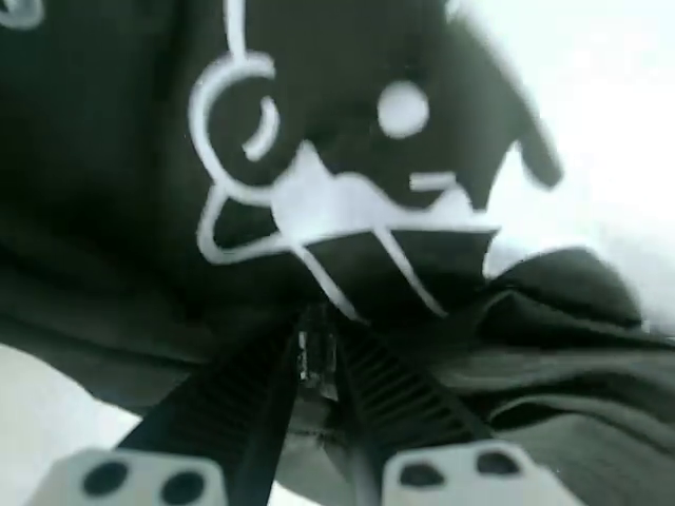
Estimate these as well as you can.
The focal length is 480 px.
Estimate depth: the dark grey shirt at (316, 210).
0.124m
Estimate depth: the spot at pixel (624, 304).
0.127m
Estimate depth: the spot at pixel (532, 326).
0.127m
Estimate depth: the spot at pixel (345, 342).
0.119m
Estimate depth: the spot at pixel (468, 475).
0.074m
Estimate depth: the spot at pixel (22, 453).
0.160m
